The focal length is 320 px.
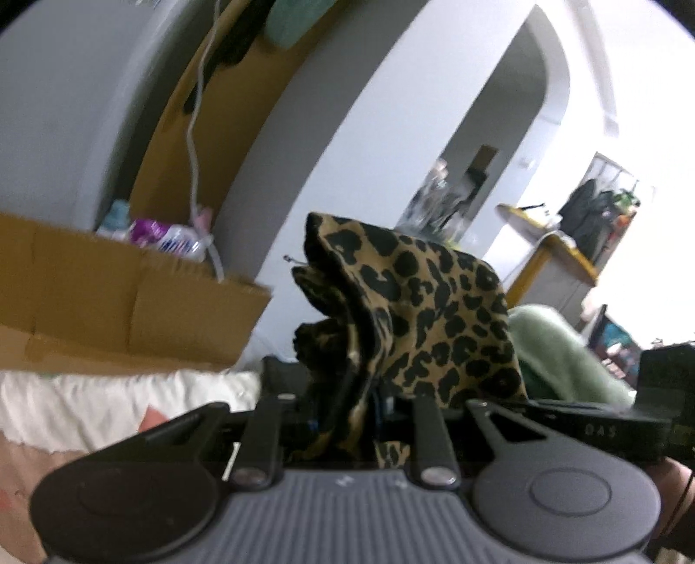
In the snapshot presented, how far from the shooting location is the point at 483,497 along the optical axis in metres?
0.052

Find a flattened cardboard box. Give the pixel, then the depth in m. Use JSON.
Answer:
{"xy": [130, 300], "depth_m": 0.456}

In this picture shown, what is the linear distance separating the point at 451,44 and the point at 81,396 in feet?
2.951

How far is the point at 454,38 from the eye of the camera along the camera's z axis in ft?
1.436

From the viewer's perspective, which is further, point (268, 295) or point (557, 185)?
point (557, 185)

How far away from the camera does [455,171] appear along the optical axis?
3459 millimetres

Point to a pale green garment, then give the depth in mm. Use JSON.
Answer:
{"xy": [560, 352], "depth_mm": 413}

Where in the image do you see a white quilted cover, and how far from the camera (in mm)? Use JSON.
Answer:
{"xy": [87, 399], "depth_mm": 367}

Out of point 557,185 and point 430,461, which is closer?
point 430,461

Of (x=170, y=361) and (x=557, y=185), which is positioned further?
(x=557, y=185)

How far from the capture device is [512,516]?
45 mm

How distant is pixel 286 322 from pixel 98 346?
39.1 cm

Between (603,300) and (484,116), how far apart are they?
254.0cm

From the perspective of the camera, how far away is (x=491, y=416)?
86 millimetres

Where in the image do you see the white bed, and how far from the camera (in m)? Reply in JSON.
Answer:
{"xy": [109, 404], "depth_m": 0.391}

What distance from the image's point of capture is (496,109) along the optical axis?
2975 mm

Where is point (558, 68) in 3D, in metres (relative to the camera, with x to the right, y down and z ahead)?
(1.551, -1.716, 1.447)

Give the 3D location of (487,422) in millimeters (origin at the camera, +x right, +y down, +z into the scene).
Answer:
(41, 33, 81)

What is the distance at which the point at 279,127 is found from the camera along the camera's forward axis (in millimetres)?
624

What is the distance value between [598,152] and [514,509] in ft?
11.118

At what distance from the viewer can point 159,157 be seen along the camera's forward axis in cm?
61.8
